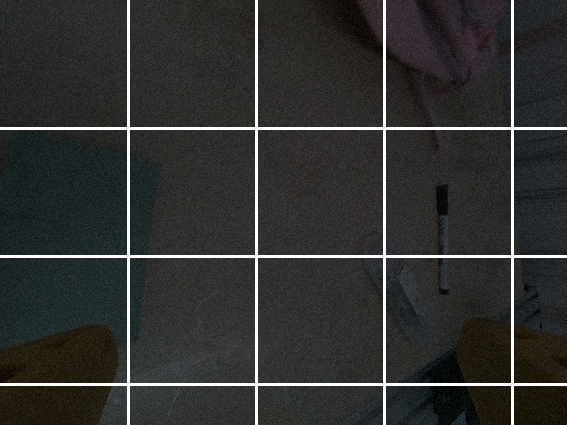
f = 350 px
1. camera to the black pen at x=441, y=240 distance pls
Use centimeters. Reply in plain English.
It's roughly 44.5 cm from the lens.
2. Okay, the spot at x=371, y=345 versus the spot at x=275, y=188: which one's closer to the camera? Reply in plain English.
the spot at x=275, y=188
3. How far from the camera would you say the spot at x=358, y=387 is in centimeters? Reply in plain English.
33.2 cm, roughly.
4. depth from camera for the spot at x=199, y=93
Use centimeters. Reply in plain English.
Around 24.9 cm.
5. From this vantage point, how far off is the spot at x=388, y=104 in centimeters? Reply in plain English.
39.7 cm, roughly.
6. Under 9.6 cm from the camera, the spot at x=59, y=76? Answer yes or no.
no
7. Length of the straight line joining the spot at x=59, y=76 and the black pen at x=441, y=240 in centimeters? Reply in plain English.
About 43.1 cm apart.
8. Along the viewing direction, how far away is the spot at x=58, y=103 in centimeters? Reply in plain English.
It's 19.3 cm away.
